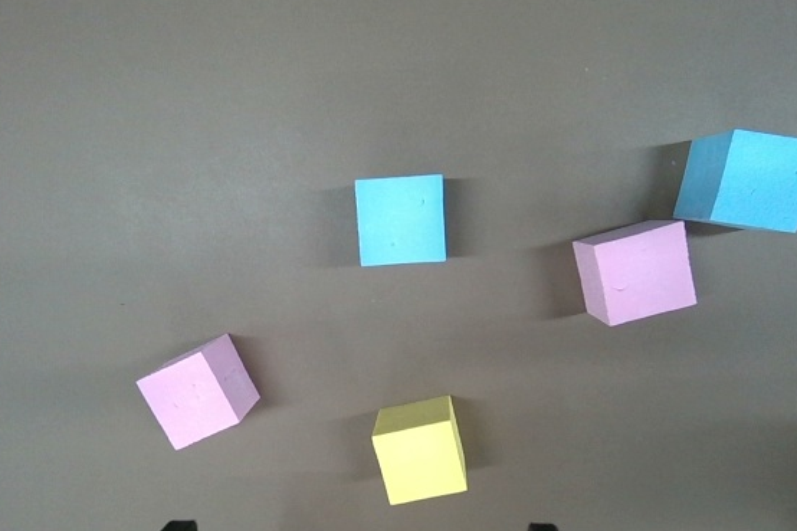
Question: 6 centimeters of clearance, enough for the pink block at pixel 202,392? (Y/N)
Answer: N

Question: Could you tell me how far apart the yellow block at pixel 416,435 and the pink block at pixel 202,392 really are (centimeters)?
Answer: The distance is about 17 centimeters.

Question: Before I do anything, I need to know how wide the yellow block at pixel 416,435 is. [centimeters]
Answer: 6 centimeters wide.

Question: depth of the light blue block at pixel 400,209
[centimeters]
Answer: It's roughly 39 centimeters from the lens.

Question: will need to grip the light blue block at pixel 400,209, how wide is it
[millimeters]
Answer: I'd say 59 millimeters.

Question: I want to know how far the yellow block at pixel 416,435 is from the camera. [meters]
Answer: Roughly 0.42 meters.

